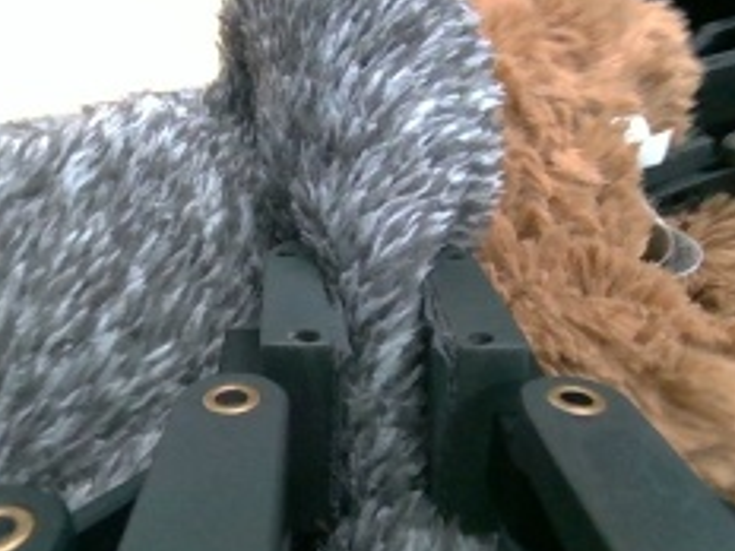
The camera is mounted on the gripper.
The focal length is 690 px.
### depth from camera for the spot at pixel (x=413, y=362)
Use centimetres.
9.2 centimetres from the camera.

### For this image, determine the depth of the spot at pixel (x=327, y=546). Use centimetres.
8.6 centimetres, roughly.

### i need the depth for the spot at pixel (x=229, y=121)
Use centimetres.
That's 11.8 centimetres.

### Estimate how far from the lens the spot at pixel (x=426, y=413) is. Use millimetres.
89 millimetres from the camera.

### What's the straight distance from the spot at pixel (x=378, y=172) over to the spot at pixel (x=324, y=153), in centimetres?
I get 0.8 centimetres.

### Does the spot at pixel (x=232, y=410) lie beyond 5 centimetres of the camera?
yes

